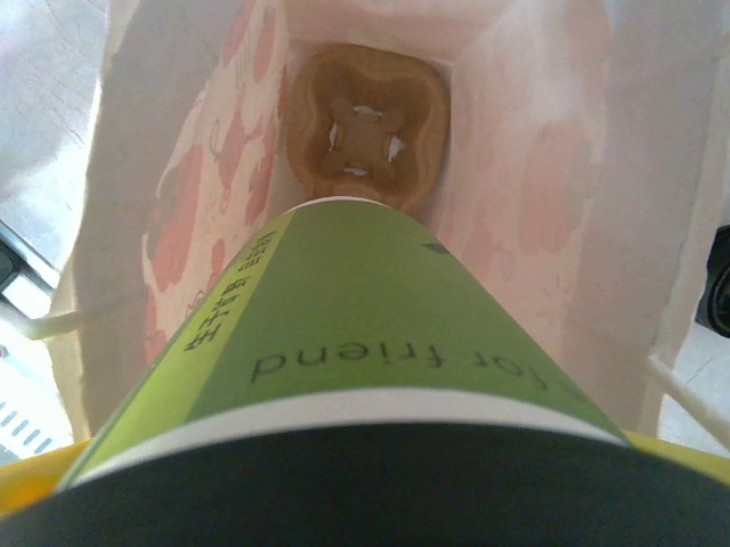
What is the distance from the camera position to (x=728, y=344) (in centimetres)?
40.1

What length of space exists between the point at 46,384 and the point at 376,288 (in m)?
0.38

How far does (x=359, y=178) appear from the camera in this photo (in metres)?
0.33

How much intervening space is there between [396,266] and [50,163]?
0.35 m

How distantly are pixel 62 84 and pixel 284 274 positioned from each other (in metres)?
0.34

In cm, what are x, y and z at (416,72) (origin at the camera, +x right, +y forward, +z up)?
(3.8, 30.0, 13.6)

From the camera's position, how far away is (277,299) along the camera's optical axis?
0.07 metres

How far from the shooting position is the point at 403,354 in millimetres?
55

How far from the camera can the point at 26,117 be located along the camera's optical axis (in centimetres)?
32.1

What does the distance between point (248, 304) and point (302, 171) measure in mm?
248

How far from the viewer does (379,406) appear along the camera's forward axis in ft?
0.15

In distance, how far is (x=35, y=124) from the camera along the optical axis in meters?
0.32

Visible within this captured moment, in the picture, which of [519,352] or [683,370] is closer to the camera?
[519,352]

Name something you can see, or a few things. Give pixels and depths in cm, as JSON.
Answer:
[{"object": "brown cup carrier", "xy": [365, 120], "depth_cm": 34.1}, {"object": "takeout coffee", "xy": [343, 354], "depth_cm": 5.5}]

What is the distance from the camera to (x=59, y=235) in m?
0.33

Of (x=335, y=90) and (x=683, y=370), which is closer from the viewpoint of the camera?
(x=335, y=90)

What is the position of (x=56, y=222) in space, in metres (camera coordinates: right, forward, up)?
(-0.226, 0.331, 0.039)

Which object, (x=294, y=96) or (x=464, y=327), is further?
(x=294, y=96)
